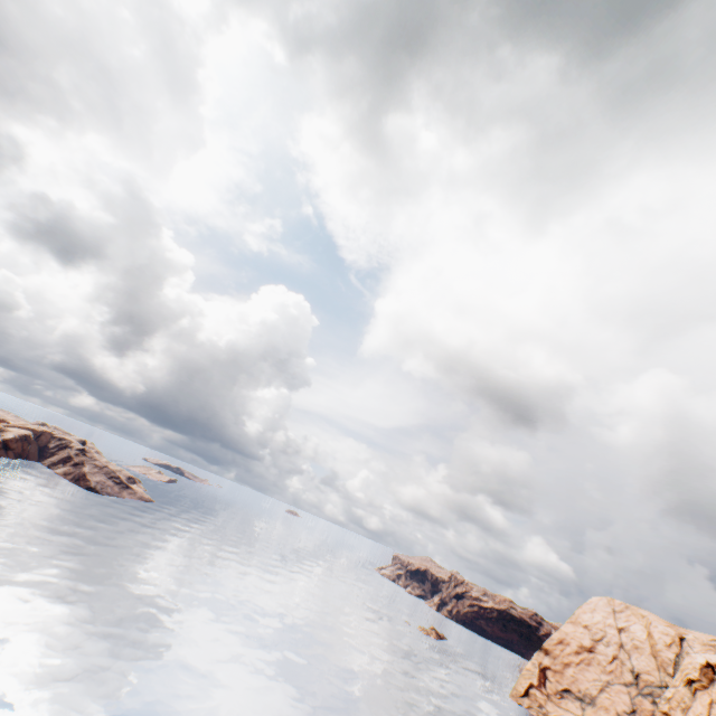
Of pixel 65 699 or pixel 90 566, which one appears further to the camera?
pixel 90 566

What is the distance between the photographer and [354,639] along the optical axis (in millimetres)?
75812

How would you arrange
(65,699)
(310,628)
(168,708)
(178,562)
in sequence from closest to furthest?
(65,699) < (168,708) < (310,628) < (178,562)

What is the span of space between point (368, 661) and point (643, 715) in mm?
55934

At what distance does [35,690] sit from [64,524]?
53.1 metres

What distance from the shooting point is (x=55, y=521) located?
238 ft

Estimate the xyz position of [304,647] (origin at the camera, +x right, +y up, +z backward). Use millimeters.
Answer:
(-9231, -50236, -62188)

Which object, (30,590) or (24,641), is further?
(30,590)

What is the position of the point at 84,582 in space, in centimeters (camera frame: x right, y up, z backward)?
(-4071, -3338, -5328)

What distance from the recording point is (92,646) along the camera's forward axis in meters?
40.0

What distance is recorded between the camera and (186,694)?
1519 inches

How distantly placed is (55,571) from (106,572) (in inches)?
327

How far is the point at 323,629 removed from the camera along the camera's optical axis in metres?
74.4

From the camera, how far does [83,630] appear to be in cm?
4209

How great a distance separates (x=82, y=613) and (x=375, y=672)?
48.3 metres

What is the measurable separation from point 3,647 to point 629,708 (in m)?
106

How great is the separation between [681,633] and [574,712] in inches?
1116

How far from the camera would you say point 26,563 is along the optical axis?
5191cm

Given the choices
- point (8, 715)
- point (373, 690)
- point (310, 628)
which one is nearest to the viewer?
point (8, 715)

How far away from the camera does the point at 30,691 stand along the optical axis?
101 ft

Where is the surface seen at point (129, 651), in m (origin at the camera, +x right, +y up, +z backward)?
(-26.64, -34.20, -41.69)

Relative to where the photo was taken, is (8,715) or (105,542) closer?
(8,715)

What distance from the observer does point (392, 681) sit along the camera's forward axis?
6272 cm
